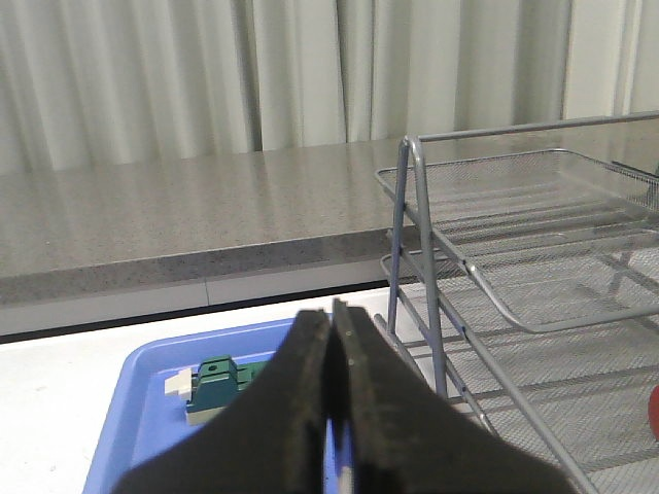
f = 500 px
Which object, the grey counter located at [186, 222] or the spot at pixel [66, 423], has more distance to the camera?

Probably the grey counter located at [186, 222].

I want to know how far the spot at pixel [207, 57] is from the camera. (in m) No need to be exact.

Roughly 1.19 m.

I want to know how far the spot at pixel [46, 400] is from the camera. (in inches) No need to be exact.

I'd estimate 22 in.

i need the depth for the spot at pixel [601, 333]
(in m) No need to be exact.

That's 0.56 m.

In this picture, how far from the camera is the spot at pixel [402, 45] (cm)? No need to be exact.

Its depth is about 126 cm.

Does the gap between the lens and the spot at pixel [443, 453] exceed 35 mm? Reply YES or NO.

YES

